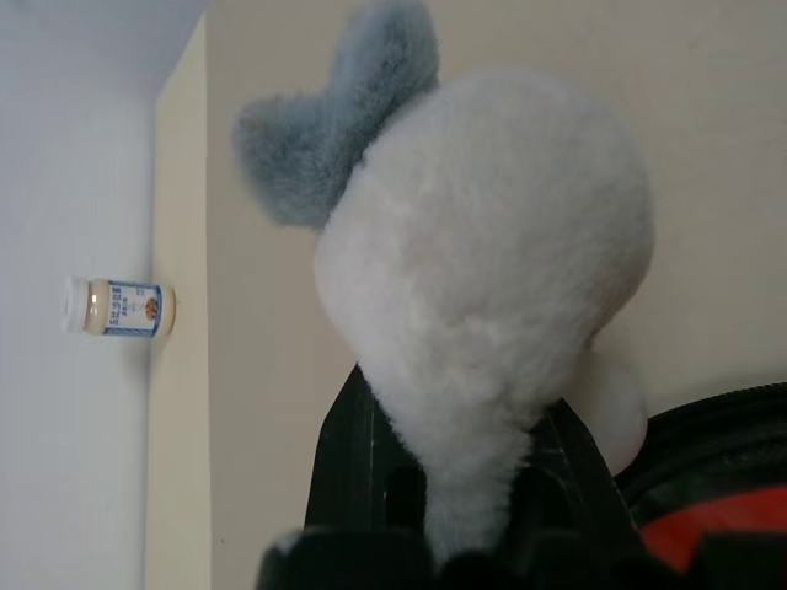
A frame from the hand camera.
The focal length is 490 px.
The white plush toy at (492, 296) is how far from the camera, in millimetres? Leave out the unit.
58
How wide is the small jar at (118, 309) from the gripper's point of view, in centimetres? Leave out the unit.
5.8
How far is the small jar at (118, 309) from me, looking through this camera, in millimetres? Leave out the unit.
495
